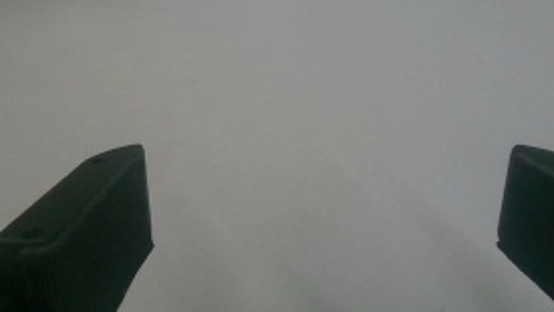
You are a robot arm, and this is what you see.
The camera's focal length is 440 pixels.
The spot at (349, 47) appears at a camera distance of 24 cm.
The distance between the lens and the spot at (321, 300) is 14 cm.
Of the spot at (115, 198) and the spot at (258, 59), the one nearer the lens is the spot at (115, 198).
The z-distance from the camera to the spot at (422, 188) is 17 cm.
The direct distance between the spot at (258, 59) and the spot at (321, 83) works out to 4 cm.
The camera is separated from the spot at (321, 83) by 21 cm.
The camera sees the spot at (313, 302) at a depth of 14 cm.
